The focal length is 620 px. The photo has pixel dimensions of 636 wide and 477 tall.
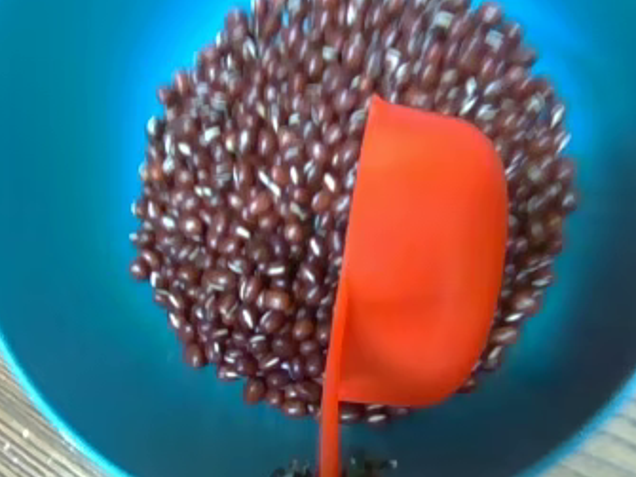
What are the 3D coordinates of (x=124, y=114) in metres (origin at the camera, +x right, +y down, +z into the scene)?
(-0.058, -0.037, 0.191)

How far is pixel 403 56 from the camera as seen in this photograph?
17.6cm

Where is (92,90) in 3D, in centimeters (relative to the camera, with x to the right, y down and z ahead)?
(-6.4, -4.2, 18.0)

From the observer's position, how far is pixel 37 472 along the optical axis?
25.4 cm

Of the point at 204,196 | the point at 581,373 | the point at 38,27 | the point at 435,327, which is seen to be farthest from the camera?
the point at 204,196

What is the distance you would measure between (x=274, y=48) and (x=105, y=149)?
0.192 ft

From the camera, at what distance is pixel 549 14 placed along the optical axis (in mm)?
165

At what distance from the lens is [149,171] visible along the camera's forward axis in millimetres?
194

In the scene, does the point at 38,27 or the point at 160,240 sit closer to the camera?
the point at 38,27

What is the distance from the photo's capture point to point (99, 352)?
0.16m

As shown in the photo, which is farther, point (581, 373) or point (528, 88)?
point (528, 88)

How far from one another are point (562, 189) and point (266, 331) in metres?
0.09

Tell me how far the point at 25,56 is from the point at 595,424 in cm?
15.7

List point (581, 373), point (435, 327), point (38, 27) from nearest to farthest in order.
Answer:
point (435, 327)
point (581, 373)
point (38, 27)

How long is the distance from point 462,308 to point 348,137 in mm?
79

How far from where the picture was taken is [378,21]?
0.18m

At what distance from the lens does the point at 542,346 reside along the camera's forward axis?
0.510 ft

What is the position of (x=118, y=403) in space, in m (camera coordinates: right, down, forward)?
(-0.048, 0.040, 0.150)

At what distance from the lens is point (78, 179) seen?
17.7 cm

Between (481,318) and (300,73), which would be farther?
(300,73)

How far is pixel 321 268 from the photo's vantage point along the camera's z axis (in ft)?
0.56

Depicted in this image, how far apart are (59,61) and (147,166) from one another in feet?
0.13

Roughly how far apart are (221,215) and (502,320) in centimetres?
8.4
